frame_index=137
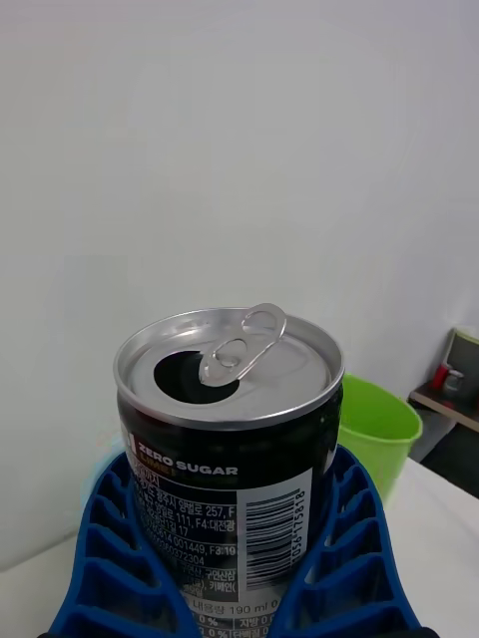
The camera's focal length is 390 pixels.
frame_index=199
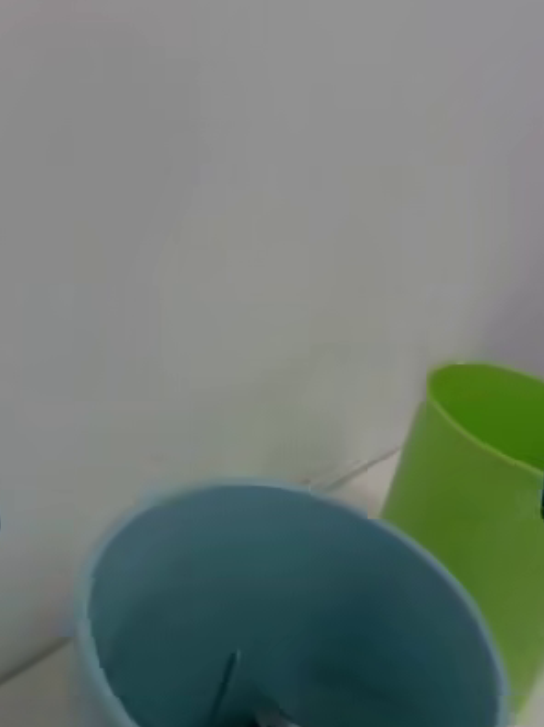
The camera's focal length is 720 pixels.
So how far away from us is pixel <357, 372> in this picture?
It's roughly 688 millimeters from the lens.

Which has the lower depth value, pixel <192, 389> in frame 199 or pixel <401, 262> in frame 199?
Looks like pixel <192, 389> in frame 199.

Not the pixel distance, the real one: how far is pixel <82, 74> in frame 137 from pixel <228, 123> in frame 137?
I get 164 millimeters.

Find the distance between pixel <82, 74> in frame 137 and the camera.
Estimated at 317 millimeters.

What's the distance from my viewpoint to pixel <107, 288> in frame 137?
The depth is 404 millimeters.

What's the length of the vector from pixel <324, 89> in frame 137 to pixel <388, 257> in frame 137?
About 422 millimeters, straight-line.

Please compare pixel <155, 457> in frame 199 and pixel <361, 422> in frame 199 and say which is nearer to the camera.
The nearer one is pixel <155, 457> in frame 199.

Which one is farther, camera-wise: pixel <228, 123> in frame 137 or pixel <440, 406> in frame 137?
My answer is pixel <440, 406> in frame 137.

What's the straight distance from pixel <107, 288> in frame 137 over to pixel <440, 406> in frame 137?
Roughly 1350 millimeters in a straight line.

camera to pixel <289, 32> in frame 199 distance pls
Its depth is about 417 millimeters.

